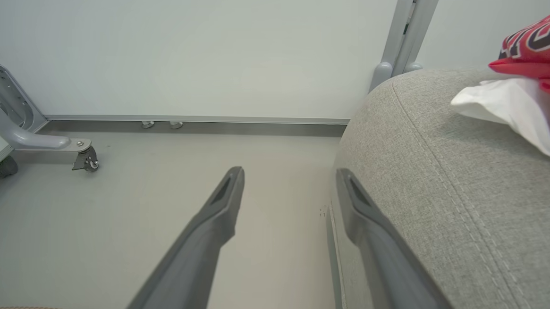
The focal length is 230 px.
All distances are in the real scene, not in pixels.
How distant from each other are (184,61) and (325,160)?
42.4cm

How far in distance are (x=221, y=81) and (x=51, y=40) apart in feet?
1.307

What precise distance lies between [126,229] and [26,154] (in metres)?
0.491

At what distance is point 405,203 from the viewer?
0.181 meters

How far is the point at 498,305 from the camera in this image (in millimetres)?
111

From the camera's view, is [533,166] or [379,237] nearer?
[379,237]

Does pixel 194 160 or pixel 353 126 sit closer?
pixel 353 126

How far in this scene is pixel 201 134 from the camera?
0.714 m

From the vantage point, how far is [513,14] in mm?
429

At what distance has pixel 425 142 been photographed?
192mm

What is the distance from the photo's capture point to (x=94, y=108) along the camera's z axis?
2.142ft

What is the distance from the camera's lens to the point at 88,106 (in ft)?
2.130

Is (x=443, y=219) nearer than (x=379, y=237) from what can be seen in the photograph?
No

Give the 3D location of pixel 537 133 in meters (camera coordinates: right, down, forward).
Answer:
(0.170, -0.014, 0.139)

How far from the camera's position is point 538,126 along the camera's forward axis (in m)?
0.139

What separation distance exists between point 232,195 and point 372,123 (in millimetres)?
218

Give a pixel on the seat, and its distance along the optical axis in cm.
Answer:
[452,197], 15.5 cm

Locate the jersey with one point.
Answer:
(545,37)

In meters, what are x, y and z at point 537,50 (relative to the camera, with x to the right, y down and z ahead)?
(0.179, -0.071, 0.143)
